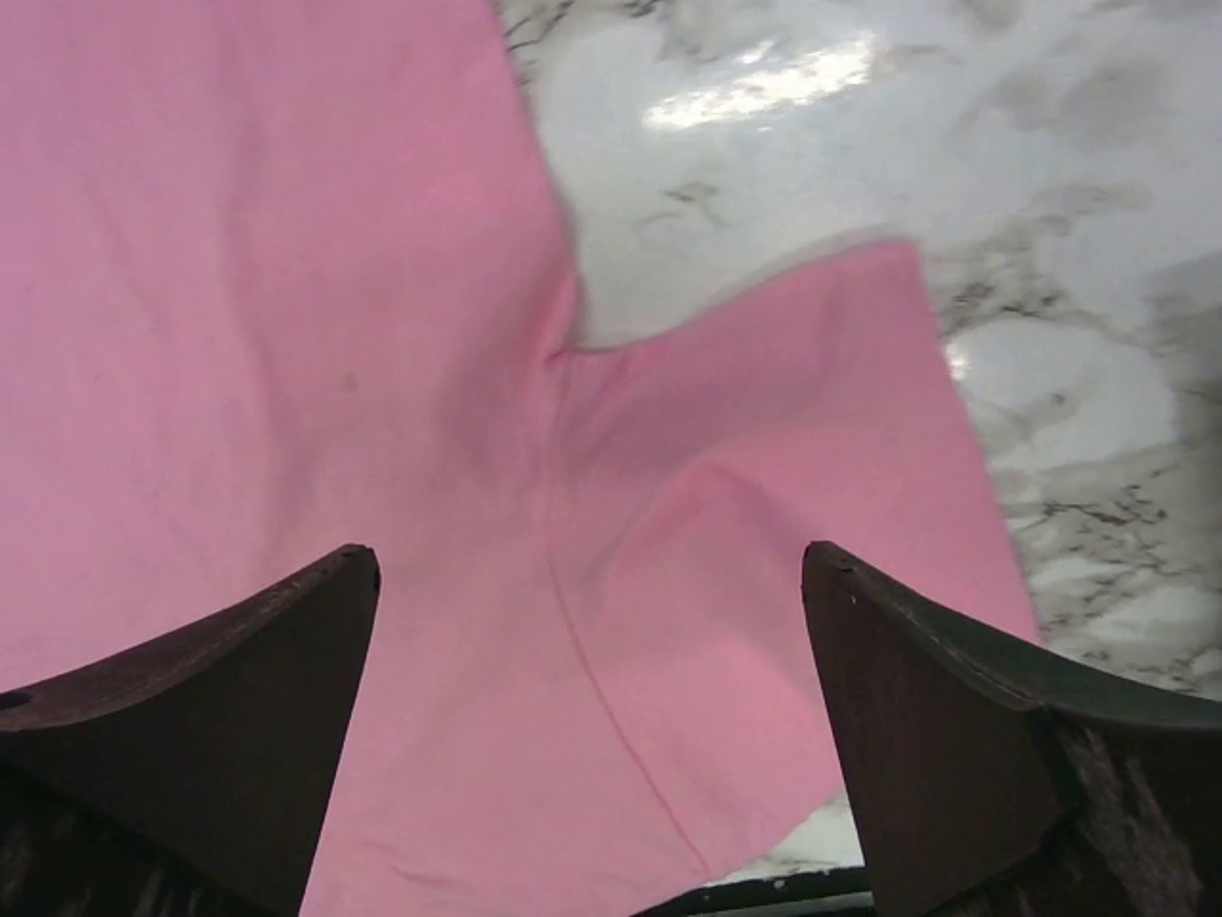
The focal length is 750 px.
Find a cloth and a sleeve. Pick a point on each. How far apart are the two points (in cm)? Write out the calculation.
Cloth: pixel (291, 276), depth: about 22.0 cm
Sleeve: pixel (732, 440), depth: about 23.1 cm
Difference in the image plane: about 14.0 cm
Depth difference = 23.1 - 22.0 = 1.1 cm
Total distance = sqrt(difference in the image plane^2 + depth difference^2) = sqrt(14.0^2 + 1.1^2) = 14.0 cm
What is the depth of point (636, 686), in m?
0.257
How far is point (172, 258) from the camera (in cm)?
22.0
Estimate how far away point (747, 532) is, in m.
0.239
